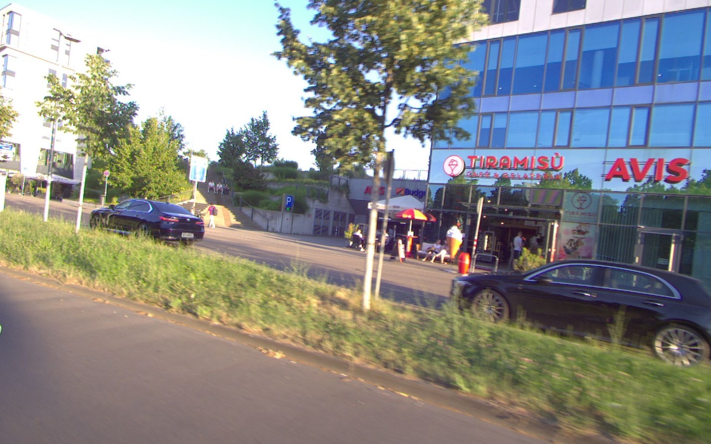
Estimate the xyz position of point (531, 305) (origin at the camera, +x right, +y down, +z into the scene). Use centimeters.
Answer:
(307, 140, 658)

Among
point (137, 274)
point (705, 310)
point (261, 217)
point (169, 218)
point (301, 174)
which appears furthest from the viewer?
point (301, 174)

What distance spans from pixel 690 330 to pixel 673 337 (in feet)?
0.82

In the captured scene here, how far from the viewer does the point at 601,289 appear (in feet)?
20.3

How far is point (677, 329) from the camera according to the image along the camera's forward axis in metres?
5.58

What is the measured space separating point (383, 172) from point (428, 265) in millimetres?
10666

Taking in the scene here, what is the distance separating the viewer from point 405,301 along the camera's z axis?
8.43 metres

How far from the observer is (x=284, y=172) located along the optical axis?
3851 centimetres

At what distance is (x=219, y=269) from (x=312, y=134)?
11.2ft

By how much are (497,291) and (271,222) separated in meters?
25.3

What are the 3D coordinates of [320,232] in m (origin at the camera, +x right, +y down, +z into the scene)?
(-3.14, 0.92, 34.08)

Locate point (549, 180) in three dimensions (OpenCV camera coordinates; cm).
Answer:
(856, -177, 1677)

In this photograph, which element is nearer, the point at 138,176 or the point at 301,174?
the point at 138,176

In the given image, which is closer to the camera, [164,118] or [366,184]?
[366,184]

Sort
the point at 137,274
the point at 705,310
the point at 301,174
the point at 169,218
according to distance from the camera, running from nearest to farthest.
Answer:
the point at 705,310 → the point at 137,274 → the point at 169,218 → the point at 301,174

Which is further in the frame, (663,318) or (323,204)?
(323,204)

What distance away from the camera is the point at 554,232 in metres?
15.5

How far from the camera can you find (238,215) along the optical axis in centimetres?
3144

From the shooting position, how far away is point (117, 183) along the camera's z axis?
31.0m

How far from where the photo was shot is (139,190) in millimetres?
34704

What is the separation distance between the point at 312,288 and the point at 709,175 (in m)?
15.7

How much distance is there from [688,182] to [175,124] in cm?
4082

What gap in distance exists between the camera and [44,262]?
7126mm
